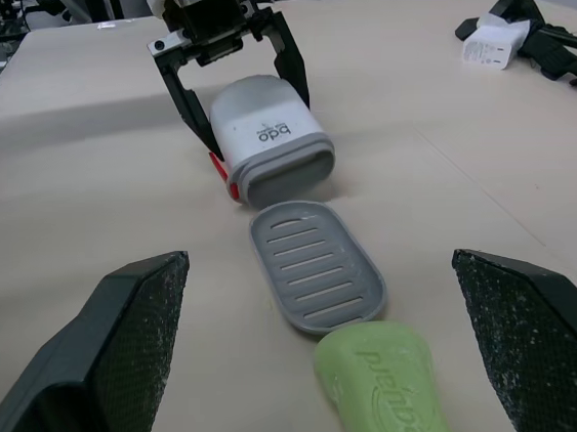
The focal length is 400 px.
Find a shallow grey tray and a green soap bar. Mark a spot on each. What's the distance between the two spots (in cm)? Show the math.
Shallow grey tray: at (326, 285), depth ≈ 21.8 cm
Green soap bar: at (374, 366), depth ≈ 15.2 cm
Gap in the image plane ≈ 2.6 cm
Depth gap = 21.8 − 15.2 = 6.6 cm
Straight-line distance = √(gap in the image plane² + depth gap²) = √(2.6² + 6.6²) = 7.1 cm
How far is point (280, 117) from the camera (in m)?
0.260
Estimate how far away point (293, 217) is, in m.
0.259
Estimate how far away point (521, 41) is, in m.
0.420
